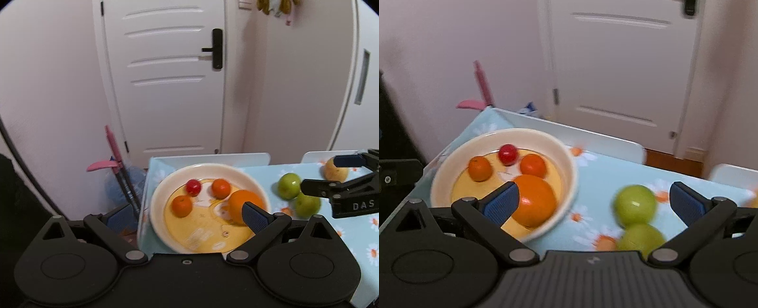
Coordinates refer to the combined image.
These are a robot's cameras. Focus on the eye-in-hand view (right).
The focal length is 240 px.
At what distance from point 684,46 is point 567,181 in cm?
96.7

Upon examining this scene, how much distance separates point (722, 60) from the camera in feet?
2.915

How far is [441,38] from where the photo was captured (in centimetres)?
70.8

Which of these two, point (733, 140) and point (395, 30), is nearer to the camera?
point (395, 30)

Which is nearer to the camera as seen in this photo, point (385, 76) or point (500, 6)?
point (385, 76)

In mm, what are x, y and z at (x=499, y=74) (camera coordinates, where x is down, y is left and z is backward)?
(-361, 328, -1059)

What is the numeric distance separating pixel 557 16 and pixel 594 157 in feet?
3.432

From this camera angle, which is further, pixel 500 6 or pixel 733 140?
pixel 500 6

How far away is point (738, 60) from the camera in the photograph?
0.800 m

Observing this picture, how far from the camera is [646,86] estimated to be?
117.0 centimetres

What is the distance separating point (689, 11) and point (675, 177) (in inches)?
34.57

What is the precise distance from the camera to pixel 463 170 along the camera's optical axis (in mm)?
352

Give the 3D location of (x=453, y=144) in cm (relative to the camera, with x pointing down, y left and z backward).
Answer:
(-1.1, 17.9, -35.1)

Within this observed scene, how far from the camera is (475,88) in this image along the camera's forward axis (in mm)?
950

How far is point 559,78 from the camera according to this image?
54.55 inches

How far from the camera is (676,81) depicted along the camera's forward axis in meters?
1.074

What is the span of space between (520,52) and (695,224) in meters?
1.227

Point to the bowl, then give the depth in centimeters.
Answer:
(571, 174), 30.9 centimeters
